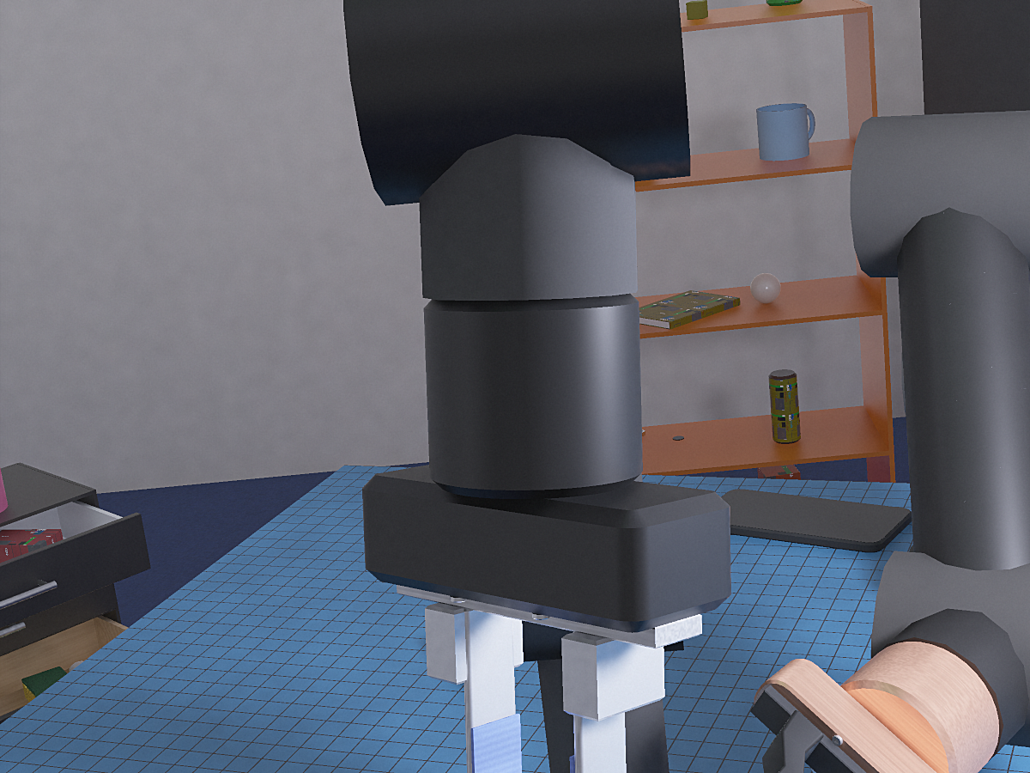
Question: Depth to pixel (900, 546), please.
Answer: 1.3 m.

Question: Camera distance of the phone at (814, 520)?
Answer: 1.3 m.

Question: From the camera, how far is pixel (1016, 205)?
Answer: 1.0 m.

